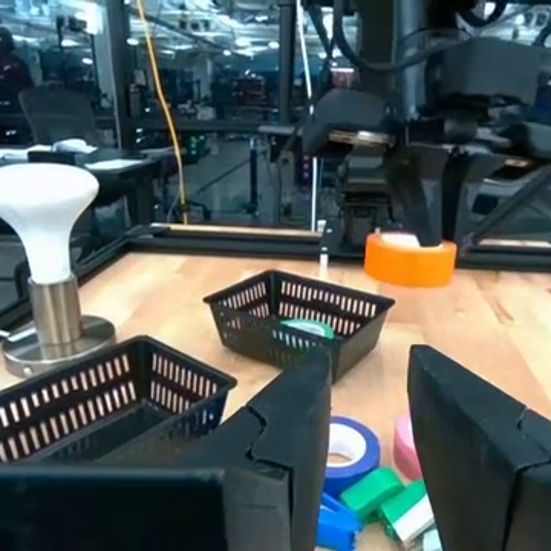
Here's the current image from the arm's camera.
Question: Knock the blue roll at 352,444 into the white lamp: which way does the white lamp go on camera, right or left?
Answer: left

Question: Was the camera aimed too far right to have the white lamp centred?
Answer: yes

Question: Which way should the gripper move sideways to back away from the orange roll at 406,265, left or right, from the camera's view?
Answer: left

